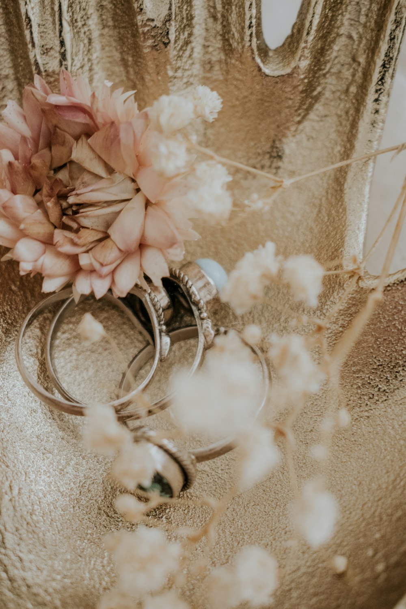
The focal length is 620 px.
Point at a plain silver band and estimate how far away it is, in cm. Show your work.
Location: (75, 404)
Endpoints: (16, 349), (152, 378)
Size in pixels = √((152 − 16)² + (378 − 349)²) = 139 px
Physical size ≈ 2.1 cm
Depth = focal length × physical size / size in pixels = 620 × 2.1 / 139 = 9.4 cm
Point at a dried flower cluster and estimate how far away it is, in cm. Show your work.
Location: (270, 271)
Endpoints: (225, 285), (324, 271)
Size in pixels = √((324 − 225)² + (285 − 271)²) = 100 px
Physical size ≈ 1.3 cm
Depth = focal length × physical size / size in pixels = 620 × 1.3 / 100 = 8.1 cm
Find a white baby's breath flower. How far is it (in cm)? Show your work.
Location: (219, 390)
Endpoints: (195, 430), (246, 345)
Size in pixels = √((246 − 195)² + (430 − 345)²) = 99 px
Physical size ≈ 1.2 cm
Depth = focal length × physical size / size in pixels = 620 × 1.2 / 99 = 7.5 cm
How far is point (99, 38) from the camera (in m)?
0.11
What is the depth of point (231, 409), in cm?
7.4
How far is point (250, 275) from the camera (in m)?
0.08
